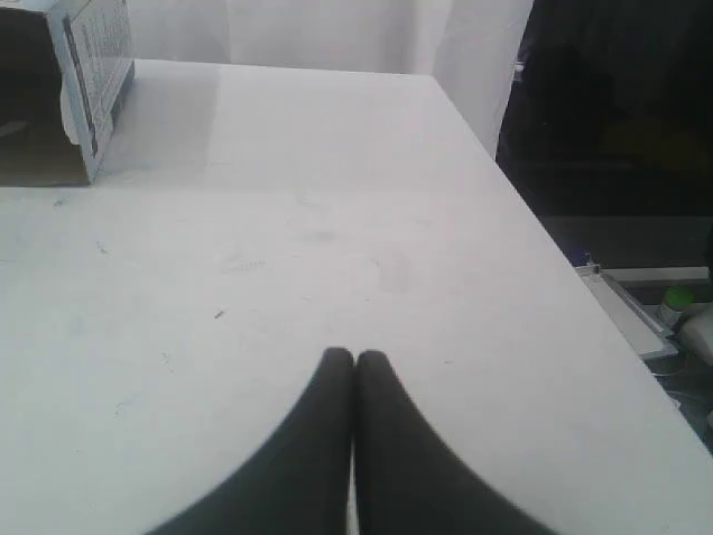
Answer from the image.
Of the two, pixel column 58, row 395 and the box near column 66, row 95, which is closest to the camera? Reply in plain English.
Going with pixel column 58, row 395.
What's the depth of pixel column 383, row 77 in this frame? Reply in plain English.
Roughly 72.1 cm.
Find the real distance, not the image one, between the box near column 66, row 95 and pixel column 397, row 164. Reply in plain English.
Roughly 28.3 cm.
